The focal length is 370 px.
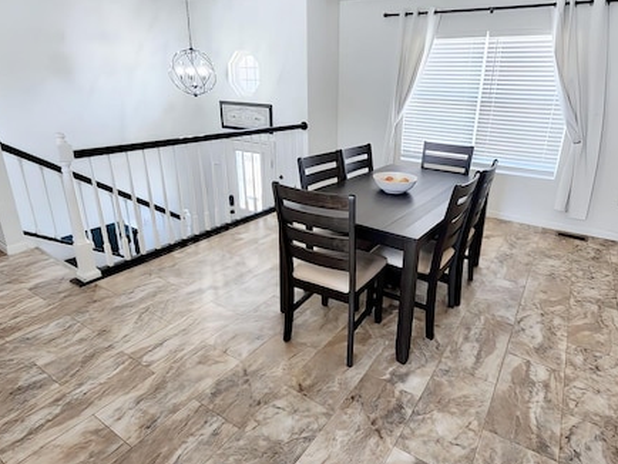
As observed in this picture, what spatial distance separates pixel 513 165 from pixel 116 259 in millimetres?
4043

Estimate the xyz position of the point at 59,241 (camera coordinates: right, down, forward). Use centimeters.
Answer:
(-252, 7, 415)

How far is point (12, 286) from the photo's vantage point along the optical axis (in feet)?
9.43

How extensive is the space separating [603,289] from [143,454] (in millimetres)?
3086

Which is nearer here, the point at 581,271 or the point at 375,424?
the point at 375,424

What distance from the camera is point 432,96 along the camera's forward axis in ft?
13.5

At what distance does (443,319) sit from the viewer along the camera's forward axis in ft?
7.86

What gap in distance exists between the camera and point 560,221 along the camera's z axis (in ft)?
12.0

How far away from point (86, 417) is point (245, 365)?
0.71 metres

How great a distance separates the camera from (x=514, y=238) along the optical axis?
11.6ft

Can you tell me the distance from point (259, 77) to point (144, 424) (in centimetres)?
420

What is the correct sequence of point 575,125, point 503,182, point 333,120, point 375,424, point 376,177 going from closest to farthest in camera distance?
point 375,424 < point 376,177 < point 575,125 < point 503,182 < point 333,120

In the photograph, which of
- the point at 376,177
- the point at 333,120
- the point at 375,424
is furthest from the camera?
the point at 333,120

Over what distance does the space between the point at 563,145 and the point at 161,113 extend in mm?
5051

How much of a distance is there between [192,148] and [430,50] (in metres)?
3.50

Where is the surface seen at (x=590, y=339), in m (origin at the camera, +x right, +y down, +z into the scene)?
(1.72, 0.65, 2.14)

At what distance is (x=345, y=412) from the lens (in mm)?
1780

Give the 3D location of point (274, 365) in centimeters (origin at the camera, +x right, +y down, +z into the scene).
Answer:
(-17, 70, 208)

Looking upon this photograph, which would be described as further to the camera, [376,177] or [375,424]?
[376,177]

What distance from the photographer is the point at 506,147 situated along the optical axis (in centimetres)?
379

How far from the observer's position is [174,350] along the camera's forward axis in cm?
223

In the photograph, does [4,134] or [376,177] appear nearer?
[376,177]

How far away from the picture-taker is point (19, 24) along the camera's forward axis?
395 centimetres
